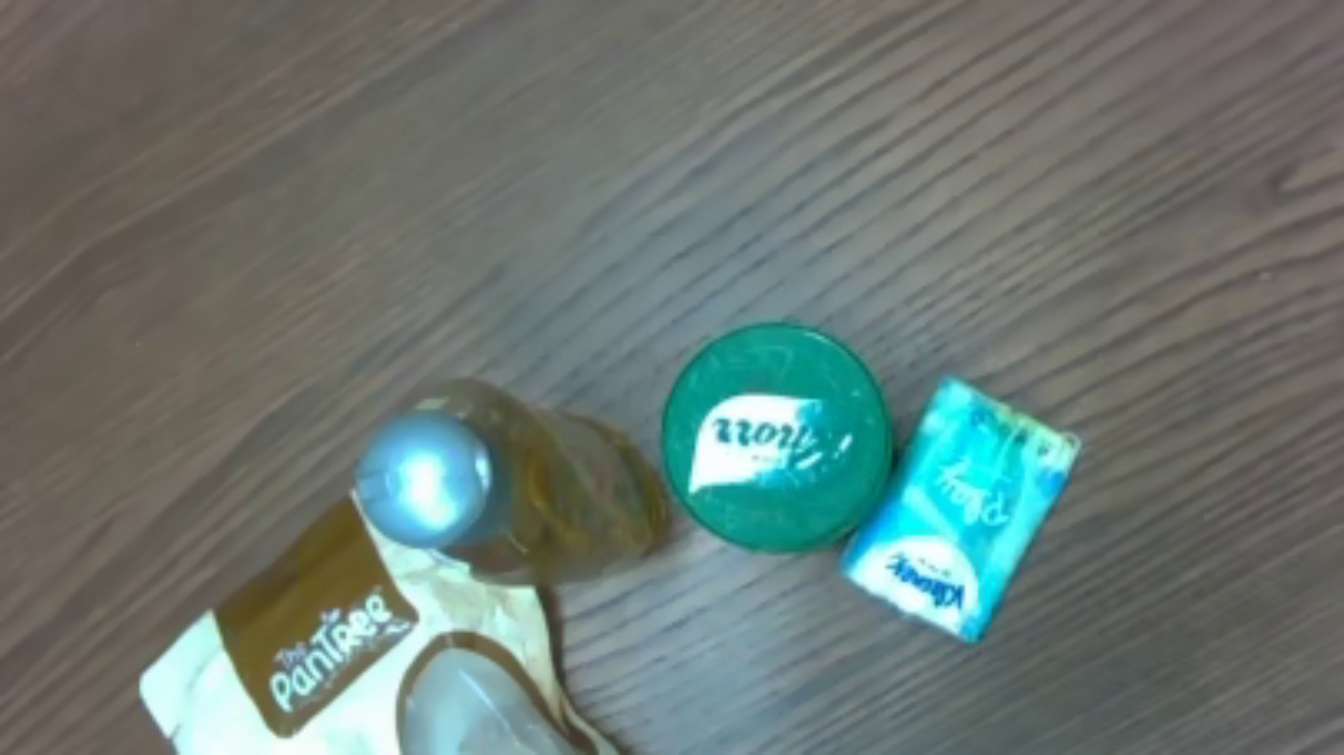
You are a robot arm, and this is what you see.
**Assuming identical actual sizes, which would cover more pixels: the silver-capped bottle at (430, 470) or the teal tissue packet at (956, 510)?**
the silver-capped bottle

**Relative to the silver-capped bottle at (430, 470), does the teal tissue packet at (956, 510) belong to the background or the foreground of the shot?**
the background

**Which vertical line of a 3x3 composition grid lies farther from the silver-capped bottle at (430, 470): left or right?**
right

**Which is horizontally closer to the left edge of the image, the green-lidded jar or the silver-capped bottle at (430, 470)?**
the silver-capped bottle

